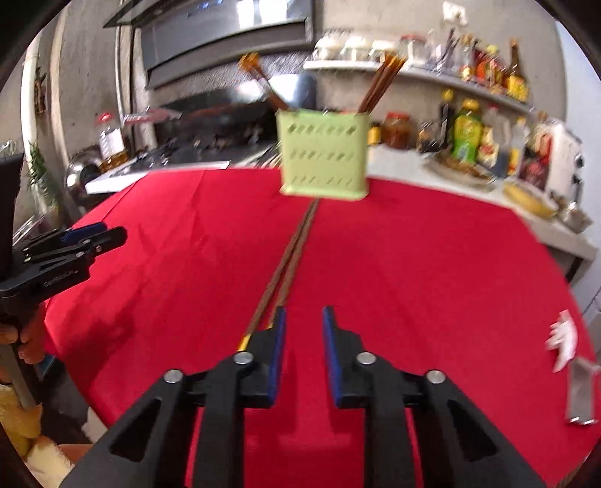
The distance between the lens and the surface at (329, 328) is 10.0 centimetres.
The scene depth at the surface at (122, 264) is 24.2 centimetres.
The z-distance from the camera to the surface at (304, 403) is 12.8 centimetres.
Between the surface at (218, 199) and the surface at (441, 365), the nearer to the camera turns out to be the surface at (441, 365).
Relative to the camera, the surface at (134, 298) sits at a depth of 19.7 centimetres.
The scene depth at the surface at (136, 386) is 12.4 centimetres.
Straight-line distance, the surface at (136, 386) to the surface at (134, 298): 10.5 centimetres.
